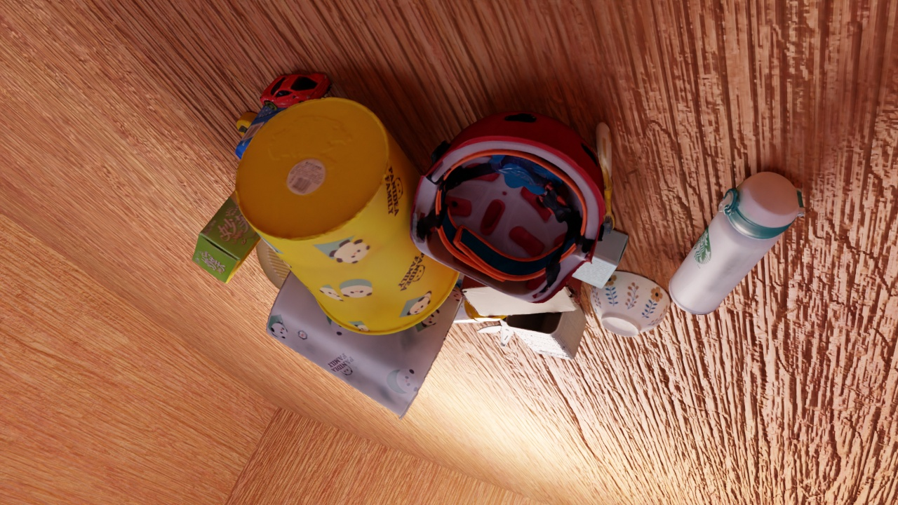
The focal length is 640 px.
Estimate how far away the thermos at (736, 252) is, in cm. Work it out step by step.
Edge pixels: (787, 179), (673, 302)
Physical size parallel to the image plane ≈ 18.6 cm
Apparent size = sqrt((787 - 673)^2 + (302 - 179)^2) = 168 px
Distance from the camera = focal length * physical size / apparent size = 640 * 18.6 / 168 = 70.9 cm
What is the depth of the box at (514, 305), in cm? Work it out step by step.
Edge pixels: (464, 295), (579, 305)
Physical size parallel to the image plane ≈ 17.1 cm
Apparent size = sqrt((579 - 464)^2 + (305 - 295)^2) = 115 px
Distance from the camera = focal length * physical size / apparent size = 640 * 17.1 / 115 = 95.2 cm
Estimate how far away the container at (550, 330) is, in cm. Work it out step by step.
Edge pixels: (507, 326), (585, 316)
Physical size parallel to the image plane ≈ 12.7 cm
Apparent size = sqrt((585 - 507)^2 + (326 - 316)^2) = 79 px
Distance from the camera = focal length * physical size / apparent size = 640 * 12.7 / 79 = 102.9 cm
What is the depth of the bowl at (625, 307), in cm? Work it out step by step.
Edge pixels: (590, 302), (670, 302)
Physical size parallel to the image plane ≈ 11.5 cm
Apparent size = 670 - 590 = 80 px
Distance from the camera = focal length * physical size / apparent size = 640 * 11.5 / 80 = 92.0 cm
